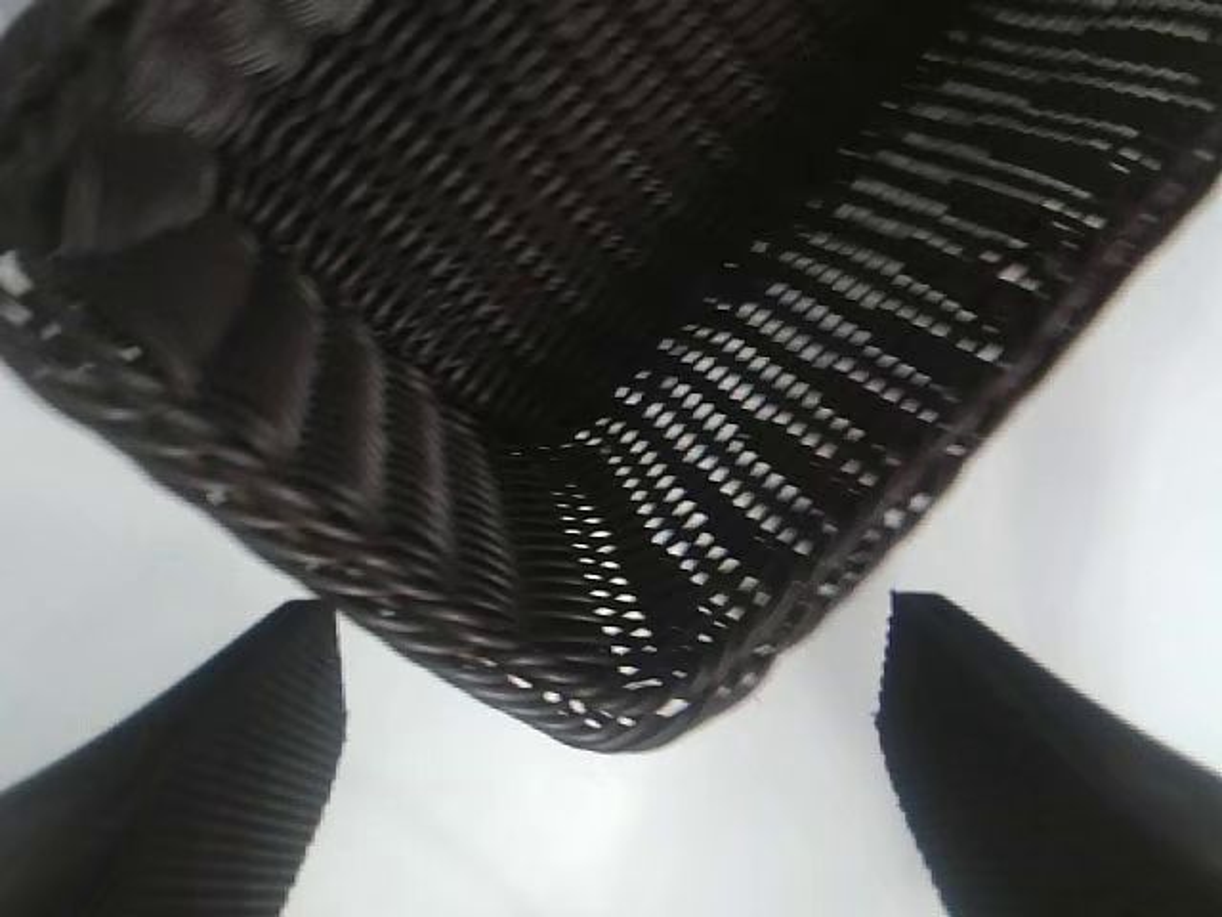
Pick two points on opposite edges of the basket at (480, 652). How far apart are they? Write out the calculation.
True span ≈ 21.1 cm
Opposite edges: (18, 376), (1043, 376)
Span in the image = 1043 − 18 = 1025 px
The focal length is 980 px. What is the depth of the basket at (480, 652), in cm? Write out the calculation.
Depth = focal length × true span ÷ span in the image = 980 × 21.1 ÷ 1025 = 20.2 cm
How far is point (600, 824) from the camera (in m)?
0.35
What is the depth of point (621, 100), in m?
0.27
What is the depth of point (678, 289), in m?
0.30
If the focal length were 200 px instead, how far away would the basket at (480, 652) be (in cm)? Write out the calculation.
Depth = focal length × true span ÷ span in the image = 200 × 21.1 ÷ 1025 = 4.1 cm
